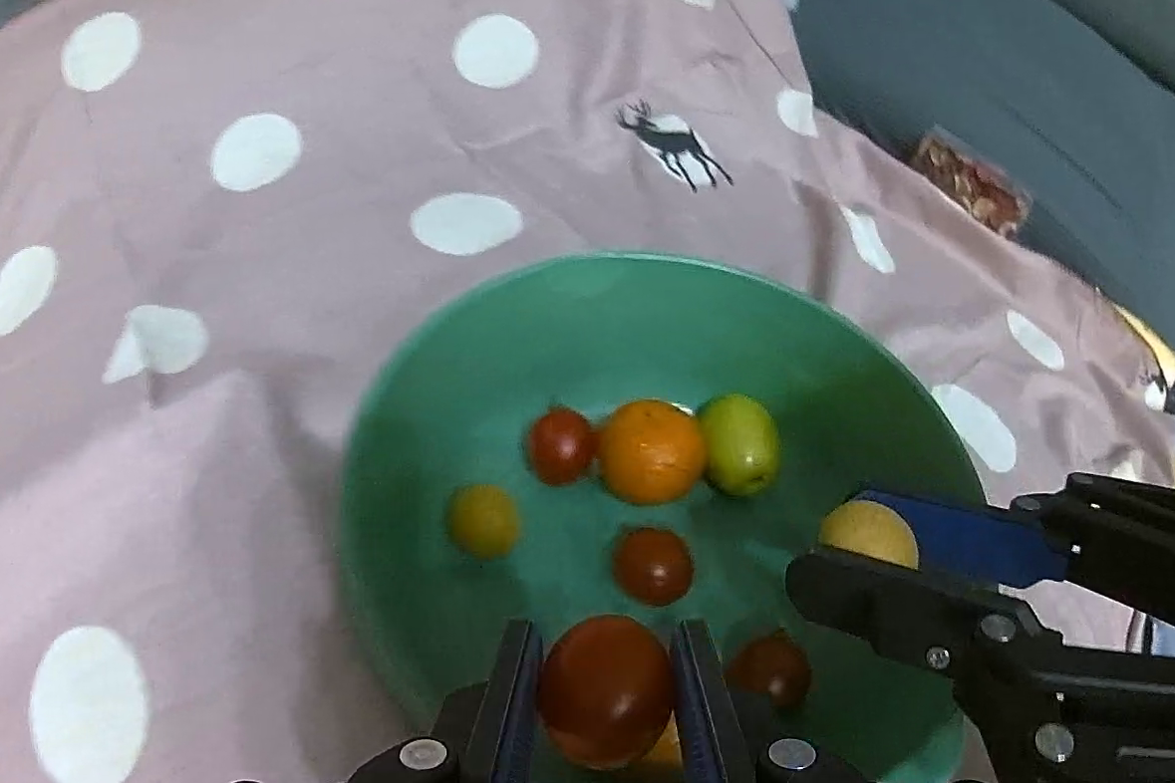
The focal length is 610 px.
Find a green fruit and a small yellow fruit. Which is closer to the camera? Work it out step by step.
Green fruit: pixel (739, 442), depth ~ 24.4 cm
Small yellow fruit: pixel (483, 519), depth ~ 22.1 cm
Comparison: 22.1 < 24.4
Answer: small yellow fruit
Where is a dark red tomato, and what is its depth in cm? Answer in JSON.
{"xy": [605, 688], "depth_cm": 10.5}
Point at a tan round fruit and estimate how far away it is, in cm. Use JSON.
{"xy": [869, 534], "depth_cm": 12.9}
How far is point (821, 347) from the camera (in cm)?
23.4
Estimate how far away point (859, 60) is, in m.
0.485
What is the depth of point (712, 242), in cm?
39.2
